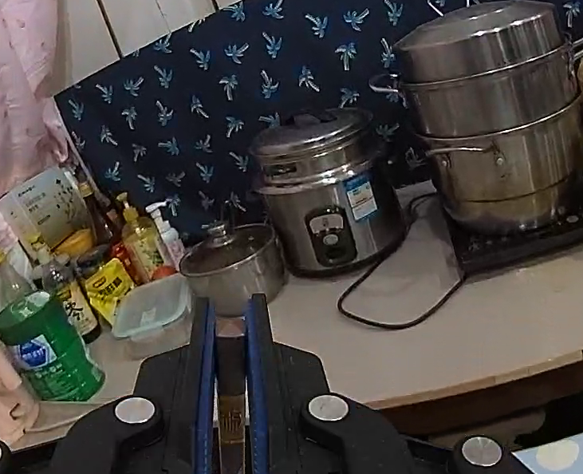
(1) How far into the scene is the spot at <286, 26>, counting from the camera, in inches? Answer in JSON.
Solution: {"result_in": 38.3}
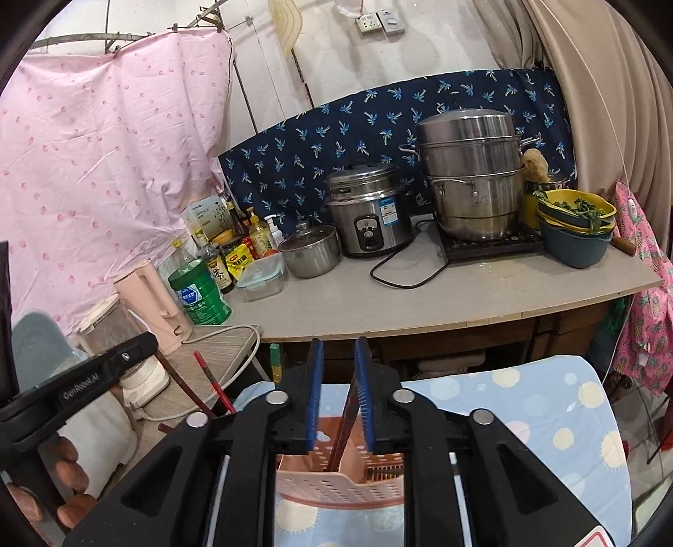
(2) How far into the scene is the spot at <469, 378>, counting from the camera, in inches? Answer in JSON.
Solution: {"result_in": 14.5}
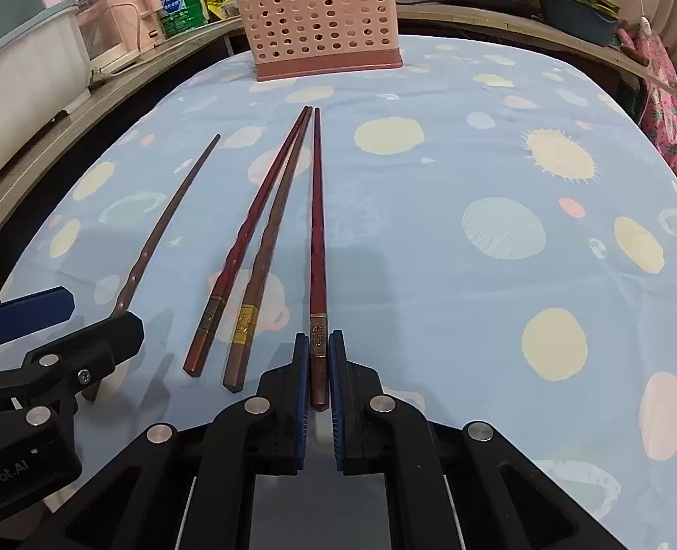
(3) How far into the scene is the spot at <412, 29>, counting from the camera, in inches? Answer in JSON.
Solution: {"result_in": 19.9}
